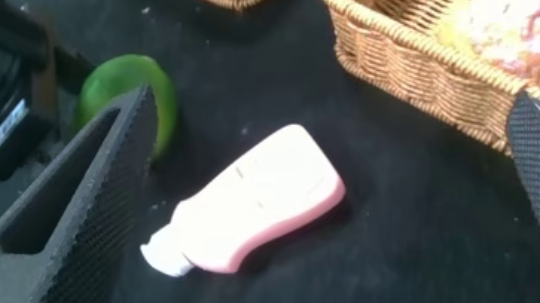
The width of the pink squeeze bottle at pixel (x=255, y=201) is 4.6 centimetres.
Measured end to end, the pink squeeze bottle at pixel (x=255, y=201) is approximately 11.3 centimetres.
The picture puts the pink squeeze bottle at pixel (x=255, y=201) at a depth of 26.3 centimetres.
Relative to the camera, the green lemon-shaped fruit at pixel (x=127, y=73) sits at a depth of 29.6 centimetres.
